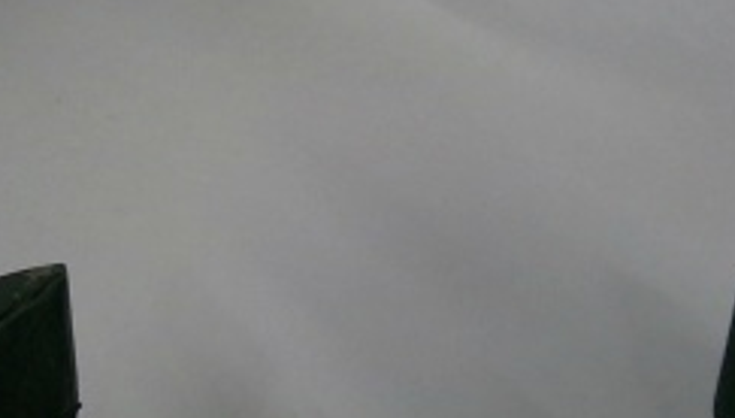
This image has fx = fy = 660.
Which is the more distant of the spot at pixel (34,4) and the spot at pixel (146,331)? spot at pixel (34,4)
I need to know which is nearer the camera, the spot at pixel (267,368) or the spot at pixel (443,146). spot at pixel (267,368)
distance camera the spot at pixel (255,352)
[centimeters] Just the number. 13.9
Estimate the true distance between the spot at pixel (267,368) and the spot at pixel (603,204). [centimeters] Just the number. 8.5
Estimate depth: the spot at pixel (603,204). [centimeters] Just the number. 15.5
